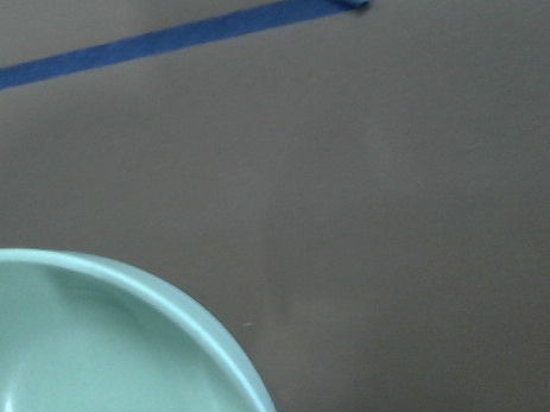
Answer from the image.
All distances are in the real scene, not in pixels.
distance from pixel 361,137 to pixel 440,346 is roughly 0.086 metres
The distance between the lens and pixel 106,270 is 0.165 metres.
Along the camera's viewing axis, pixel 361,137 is 0.216 metres out.
